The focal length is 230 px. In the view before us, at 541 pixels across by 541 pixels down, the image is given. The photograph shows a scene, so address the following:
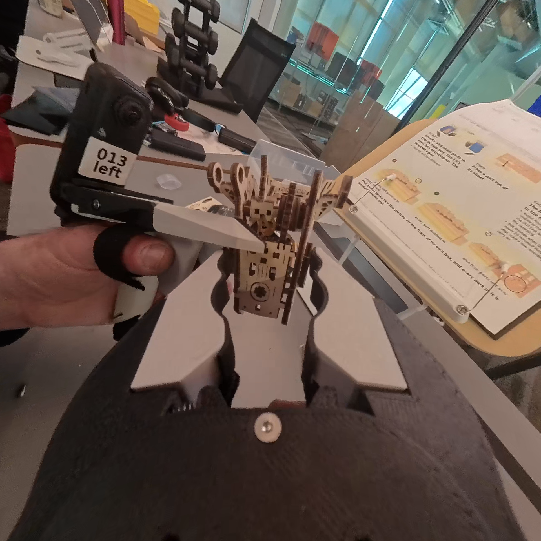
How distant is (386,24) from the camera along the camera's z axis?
4089mm

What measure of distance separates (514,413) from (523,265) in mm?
390

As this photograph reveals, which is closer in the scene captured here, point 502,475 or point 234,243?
point 234,243

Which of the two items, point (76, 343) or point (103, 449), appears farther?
point (76, 343)

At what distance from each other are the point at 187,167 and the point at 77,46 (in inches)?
19.72

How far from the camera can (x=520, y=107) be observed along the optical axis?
2.737 metres

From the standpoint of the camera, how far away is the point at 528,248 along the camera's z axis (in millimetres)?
289

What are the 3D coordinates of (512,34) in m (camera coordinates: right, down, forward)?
(3.262, -3.179, 3.054)

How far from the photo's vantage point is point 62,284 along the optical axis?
15.4cm

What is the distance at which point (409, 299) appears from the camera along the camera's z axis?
59.2cm

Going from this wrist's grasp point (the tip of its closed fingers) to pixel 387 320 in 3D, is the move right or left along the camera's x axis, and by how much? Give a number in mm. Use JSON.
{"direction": "right", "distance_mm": 42}

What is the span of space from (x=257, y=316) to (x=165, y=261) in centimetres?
24.3

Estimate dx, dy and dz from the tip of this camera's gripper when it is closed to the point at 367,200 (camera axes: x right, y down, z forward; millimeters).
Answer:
(154, -97, 209)

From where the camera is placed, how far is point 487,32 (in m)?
3.229

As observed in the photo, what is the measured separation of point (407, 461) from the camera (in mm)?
45

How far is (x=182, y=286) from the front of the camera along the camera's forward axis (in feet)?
0.317

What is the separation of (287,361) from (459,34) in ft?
18.737

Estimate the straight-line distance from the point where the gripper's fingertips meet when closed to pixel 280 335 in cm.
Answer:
23.9

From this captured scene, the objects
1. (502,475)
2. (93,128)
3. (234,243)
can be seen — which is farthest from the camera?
(502,475)

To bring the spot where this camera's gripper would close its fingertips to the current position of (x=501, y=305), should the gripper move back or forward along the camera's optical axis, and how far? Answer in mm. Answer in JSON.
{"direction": "forward", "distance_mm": 123}

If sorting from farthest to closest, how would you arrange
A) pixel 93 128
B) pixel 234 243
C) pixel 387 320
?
pixel 93 128 → pixel 234 243 → pixel 387 320

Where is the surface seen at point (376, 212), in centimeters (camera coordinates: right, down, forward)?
(16.4, -8.9, 35.1)

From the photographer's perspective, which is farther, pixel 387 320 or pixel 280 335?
pixel 280 335

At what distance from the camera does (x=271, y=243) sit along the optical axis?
130 millimetres

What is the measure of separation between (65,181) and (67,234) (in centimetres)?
5.6

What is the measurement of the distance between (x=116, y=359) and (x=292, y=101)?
5.767m

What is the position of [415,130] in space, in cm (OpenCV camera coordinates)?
(24.8, -24.0, 38.8)
